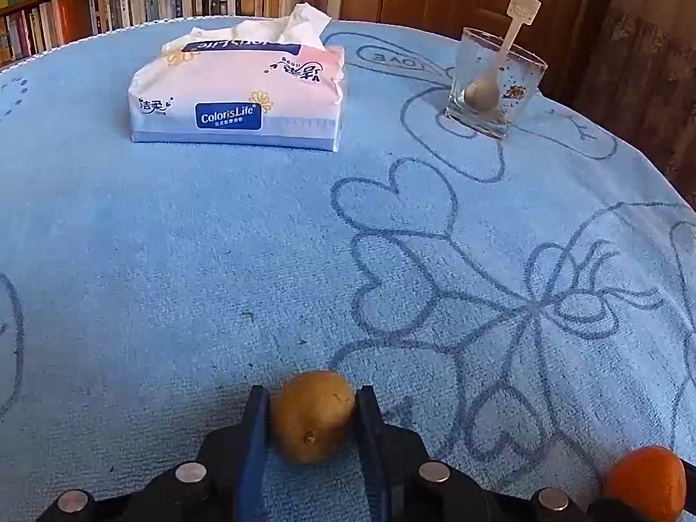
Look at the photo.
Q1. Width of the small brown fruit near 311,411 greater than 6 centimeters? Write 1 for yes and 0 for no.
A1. 0

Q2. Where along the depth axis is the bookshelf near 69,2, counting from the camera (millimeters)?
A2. Roughly 865 millimeters from the viewpoint.

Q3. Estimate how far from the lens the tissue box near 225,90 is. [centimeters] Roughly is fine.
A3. It's about 19 centimeters away.

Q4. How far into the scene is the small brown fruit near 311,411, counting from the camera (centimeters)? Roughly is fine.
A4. Looks like 11 centimeters.

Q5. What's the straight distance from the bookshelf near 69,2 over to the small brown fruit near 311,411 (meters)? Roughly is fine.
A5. About 1.53 meters, straight-line.

